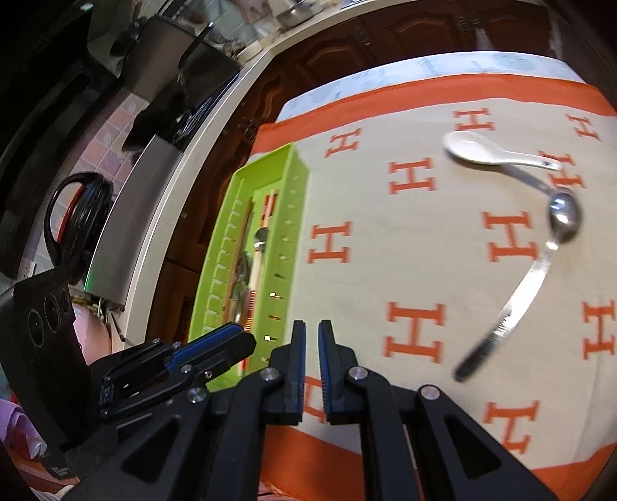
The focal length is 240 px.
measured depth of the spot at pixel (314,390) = 7 inches
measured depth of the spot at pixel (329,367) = 3 inches
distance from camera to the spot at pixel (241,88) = 20 inches
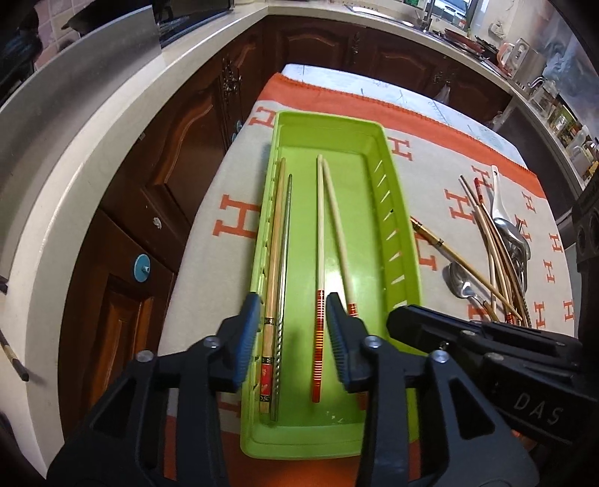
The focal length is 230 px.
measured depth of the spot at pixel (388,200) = 8 inches
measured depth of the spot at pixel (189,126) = 13 inches
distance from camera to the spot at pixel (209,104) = 15 inches
